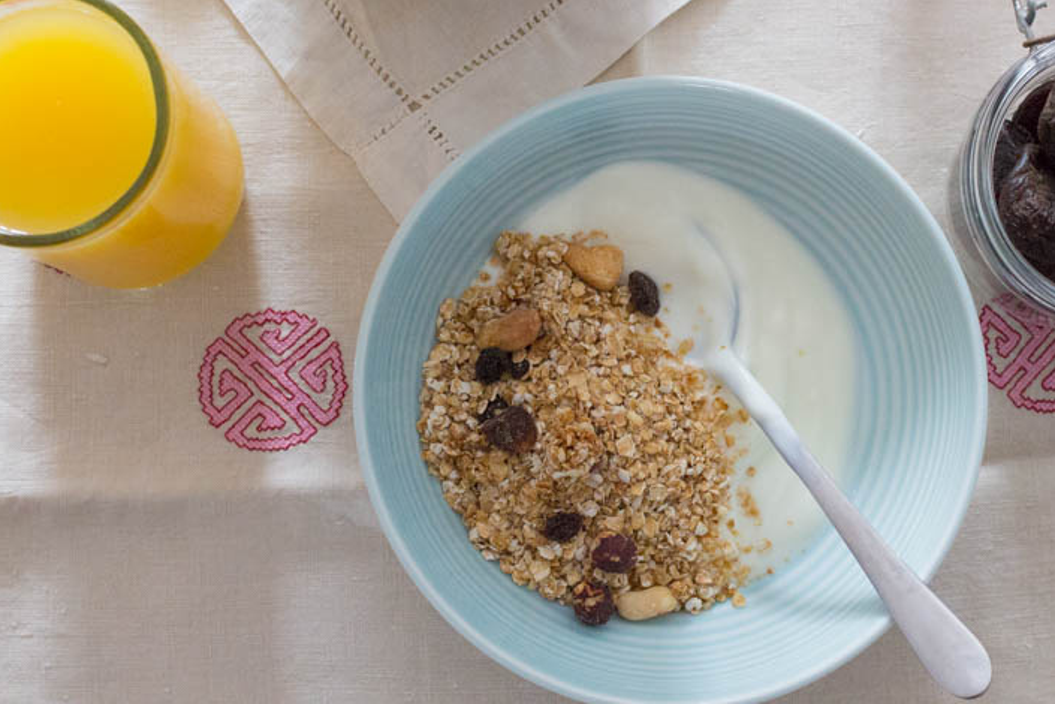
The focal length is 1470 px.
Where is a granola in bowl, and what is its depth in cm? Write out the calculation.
Pixel: (579, 436)
Edges: (496, 241), (672, 610)
Size in the image = √((672 - 496)² + (610 - 241)²) = 409 px
Actual size ≈ 11.4 cm
Depth = focal length · actual size / size in the image = 1470 · 11.4 / 409 = 41.0 cm
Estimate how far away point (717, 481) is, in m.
0.414
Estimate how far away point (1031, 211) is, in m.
0.398
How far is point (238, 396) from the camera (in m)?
0.434
